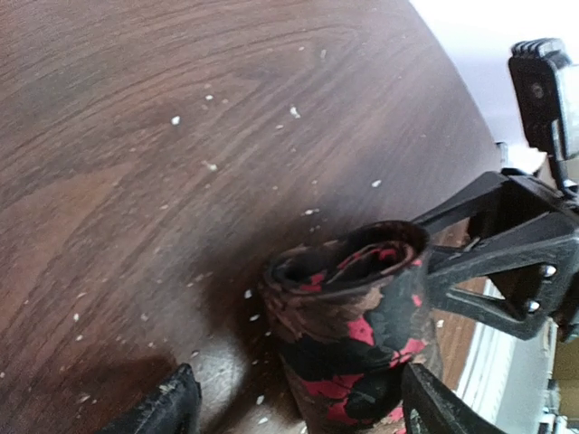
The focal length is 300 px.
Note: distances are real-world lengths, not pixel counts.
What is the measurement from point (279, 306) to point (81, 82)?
0.382 ft

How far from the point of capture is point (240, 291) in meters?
0.119

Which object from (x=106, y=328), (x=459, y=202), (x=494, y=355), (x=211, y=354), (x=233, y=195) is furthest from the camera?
(x=494, y=355)

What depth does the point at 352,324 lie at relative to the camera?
8.6 cm

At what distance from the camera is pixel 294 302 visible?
3.54 inches

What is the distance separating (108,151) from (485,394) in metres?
0.364

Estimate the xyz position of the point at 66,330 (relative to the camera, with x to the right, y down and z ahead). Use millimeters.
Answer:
(-76, 34, 76)

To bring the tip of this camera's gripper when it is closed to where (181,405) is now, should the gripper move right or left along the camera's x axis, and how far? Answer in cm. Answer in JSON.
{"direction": "left", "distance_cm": 3.5}

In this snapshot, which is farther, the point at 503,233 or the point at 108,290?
the point at 503,233

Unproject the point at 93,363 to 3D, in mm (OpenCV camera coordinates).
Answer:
(-68, 46, 79)

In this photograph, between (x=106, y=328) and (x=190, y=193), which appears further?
(x=190, y=193)

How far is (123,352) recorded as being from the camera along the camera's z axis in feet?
0.283

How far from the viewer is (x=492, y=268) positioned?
0.361 ft

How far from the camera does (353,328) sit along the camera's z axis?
8.7 cm

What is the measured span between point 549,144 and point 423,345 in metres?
0.109

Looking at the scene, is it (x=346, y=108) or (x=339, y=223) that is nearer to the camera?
(x=339, y=223)

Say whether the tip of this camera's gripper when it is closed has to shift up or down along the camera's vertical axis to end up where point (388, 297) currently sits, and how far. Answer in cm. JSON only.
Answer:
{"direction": "up", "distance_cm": 3.1}

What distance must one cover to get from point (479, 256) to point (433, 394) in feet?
0.216

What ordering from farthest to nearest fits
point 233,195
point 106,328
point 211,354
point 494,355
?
1. point 494,355
2. point 233,195
3. point 211,354
4. point 106,328

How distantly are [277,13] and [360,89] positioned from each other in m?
0.080

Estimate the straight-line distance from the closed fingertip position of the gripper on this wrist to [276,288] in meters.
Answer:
0.033

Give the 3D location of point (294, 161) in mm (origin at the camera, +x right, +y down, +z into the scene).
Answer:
(-2, -32, 150)

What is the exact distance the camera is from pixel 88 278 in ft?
0.278

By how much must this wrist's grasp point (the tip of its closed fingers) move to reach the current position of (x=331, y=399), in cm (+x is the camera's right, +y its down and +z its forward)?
(1.1, 0.9, 0.1)

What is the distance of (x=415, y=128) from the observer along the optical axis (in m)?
0.241

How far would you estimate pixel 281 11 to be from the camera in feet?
0.563

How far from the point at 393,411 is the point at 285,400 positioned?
0.048 meters
